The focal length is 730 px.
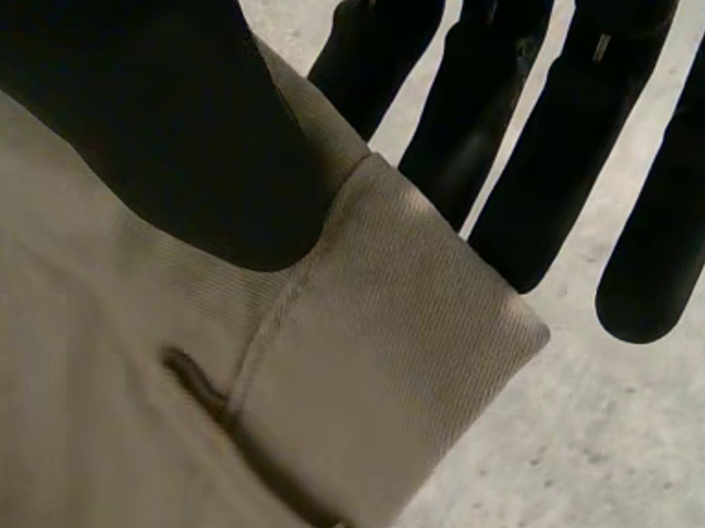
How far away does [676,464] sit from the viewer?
0.566m

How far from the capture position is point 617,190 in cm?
69.9

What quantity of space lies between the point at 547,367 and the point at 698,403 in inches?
5.23

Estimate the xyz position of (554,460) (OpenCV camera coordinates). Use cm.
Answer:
(16.5, 16.1, 57.1)

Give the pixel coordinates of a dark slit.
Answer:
[264, 455]

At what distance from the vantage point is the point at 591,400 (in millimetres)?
595

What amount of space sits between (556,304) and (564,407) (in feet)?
0.317

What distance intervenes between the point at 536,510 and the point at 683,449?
5.42 inches

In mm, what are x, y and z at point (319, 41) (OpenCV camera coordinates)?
(-35, -243, 819)

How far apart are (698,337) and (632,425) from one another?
110 mm

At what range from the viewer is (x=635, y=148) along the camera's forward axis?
727 mm

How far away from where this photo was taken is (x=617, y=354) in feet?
2.019

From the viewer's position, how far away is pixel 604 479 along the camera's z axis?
22.10 inches

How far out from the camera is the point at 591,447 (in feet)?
1.885

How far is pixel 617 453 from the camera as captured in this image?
1.875 ft
